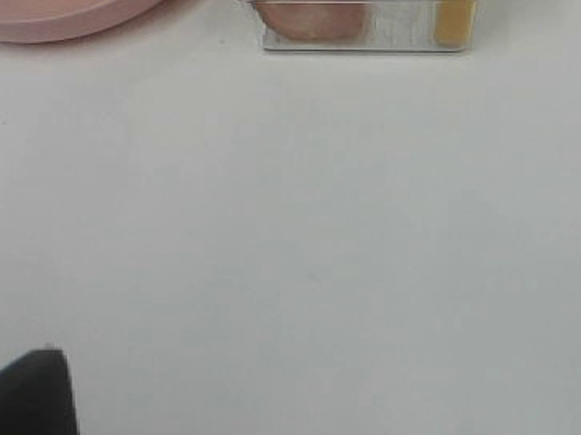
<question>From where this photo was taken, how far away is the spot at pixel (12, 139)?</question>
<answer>44.1 cm</answer>
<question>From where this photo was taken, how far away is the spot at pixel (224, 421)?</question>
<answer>34.1 cm</answer>
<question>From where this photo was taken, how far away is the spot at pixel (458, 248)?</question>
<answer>36.7 cm</answer>
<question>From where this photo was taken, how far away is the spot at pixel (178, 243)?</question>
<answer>39.1 cm</answer>
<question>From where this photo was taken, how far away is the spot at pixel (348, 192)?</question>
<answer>39.3 cm</answer>
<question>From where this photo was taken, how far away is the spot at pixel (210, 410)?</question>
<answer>34.5 cm</answer>
